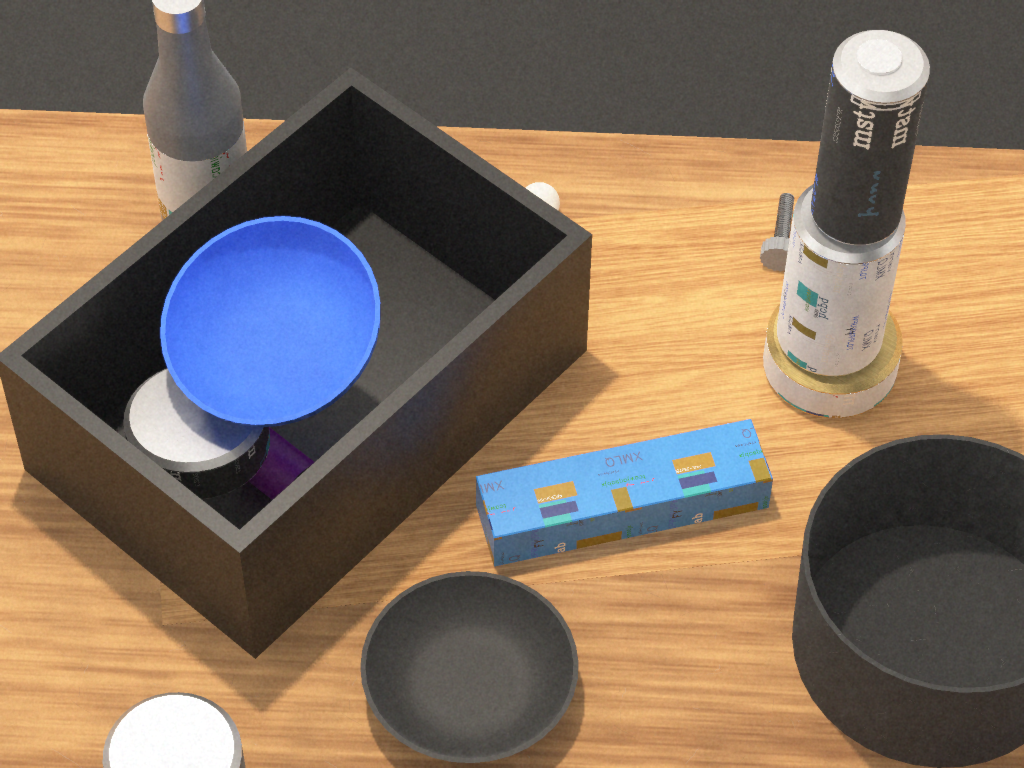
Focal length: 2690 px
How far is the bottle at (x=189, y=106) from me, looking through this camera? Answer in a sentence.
The estimated depth of the bottle at (x=189, y=106) from the camera is 5.3 ft.

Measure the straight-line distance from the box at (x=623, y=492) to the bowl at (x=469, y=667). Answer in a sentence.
Going straight from the box at (x=623, y=492) to the bowl at (x=469, y=667) covers 0.5 ft.

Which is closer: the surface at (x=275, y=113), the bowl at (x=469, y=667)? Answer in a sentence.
Out of the surface at (x=275, y=113) and the bowl at (x=469, y=667), closest to the camera is the bowl at (x=469, y=667).

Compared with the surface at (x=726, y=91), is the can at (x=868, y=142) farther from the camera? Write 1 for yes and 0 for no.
0

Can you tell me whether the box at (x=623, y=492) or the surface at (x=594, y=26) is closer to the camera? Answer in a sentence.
Of the two, the box at (x=623, y=492) and the surface at (x=594, y=26), the one nearest the camera is the box at (x=623, y=492).

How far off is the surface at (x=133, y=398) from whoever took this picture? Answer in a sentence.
The surface at (x=133, y=398) is at a depth of 5.3 ft.

